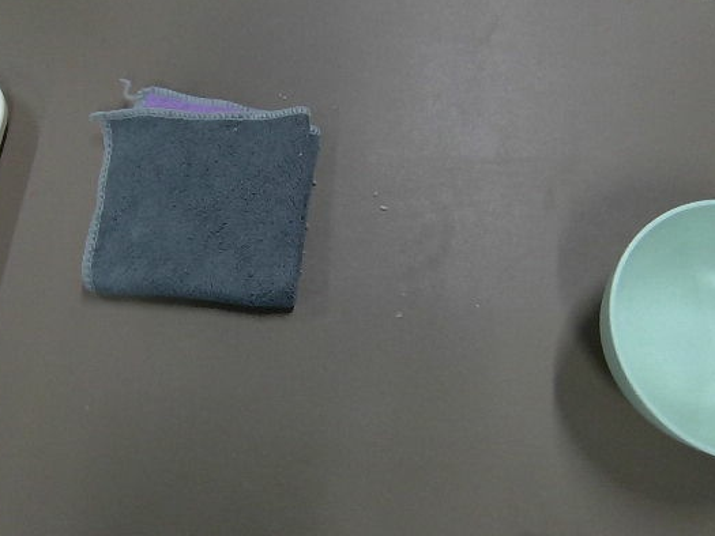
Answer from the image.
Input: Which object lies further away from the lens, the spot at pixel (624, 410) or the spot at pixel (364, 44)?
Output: spot at pixel (364, 44)
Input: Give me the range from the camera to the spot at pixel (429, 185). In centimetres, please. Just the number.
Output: 38.9
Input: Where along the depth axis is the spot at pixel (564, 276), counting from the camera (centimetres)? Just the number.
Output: 37.6
